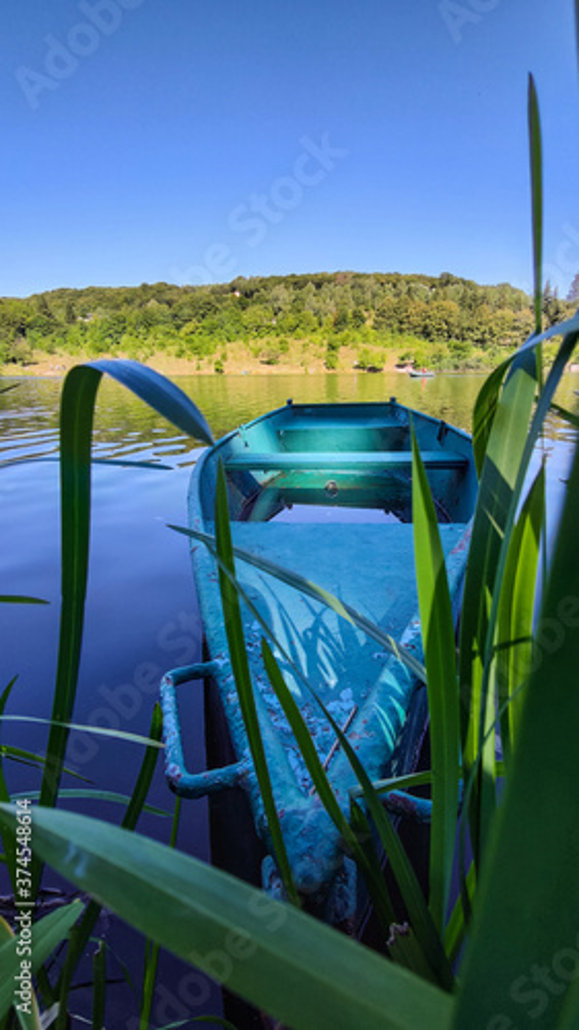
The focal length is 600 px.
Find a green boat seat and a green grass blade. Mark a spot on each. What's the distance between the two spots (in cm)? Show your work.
Green boat seat: at (343, 460), depth ≈ 311.0 cm
Green grass blade: at (485, 586), depth ≈ 59.0 cm
Offset across the image ≈ 36.3 cm
Depth offset = 311.0 - 59.0 = 252.0 cm
Distance = √(offset across the image² + depth offset²) = √(36.3² + 252.0²) = 254.6 cm
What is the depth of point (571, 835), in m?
0.34
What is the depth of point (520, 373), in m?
0.56
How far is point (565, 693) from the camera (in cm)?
34.4
